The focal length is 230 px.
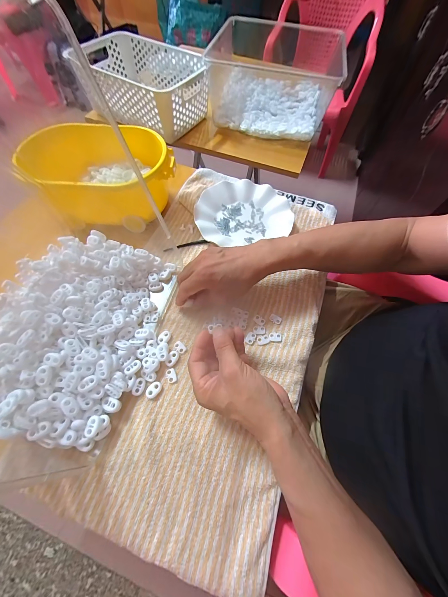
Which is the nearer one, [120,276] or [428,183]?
[120,276]

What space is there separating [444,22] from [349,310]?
45.27 inches

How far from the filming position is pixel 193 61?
0.559 m

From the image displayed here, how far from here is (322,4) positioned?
106.1cm

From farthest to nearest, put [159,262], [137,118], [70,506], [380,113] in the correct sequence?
[380,113] → [137,118] → [159,262] → [70,506]

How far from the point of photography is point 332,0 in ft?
3.461

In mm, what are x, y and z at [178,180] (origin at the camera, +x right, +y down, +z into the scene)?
(-107, -274, 526)

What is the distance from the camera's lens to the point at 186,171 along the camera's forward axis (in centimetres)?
53.0

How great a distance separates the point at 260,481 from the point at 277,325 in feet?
0.644

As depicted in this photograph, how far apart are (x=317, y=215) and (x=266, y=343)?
0.298m

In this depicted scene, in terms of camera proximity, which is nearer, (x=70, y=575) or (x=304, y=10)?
(x=70, y=575)

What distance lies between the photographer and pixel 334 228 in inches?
13.30

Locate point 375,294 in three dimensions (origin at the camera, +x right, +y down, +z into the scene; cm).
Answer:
(30.5, -0.7, 45.4)

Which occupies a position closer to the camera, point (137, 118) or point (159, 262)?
point (159, 262)

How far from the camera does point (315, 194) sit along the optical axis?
4.080ft

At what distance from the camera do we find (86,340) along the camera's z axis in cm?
29.0

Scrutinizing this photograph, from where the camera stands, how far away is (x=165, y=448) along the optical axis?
0.275 meters

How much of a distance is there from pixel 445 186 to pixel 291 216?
1.292 metres

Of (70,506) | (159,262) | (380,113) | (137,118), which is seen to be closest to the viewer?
(70,506)

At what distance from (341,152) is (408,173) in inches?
21.11

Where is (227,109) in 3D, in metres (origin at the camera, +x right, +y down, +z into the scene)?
(0.009, -0.503, 0.600)

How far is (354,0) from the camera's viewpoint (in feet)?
3.384

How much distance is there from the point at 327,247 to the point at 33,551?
3.310ft
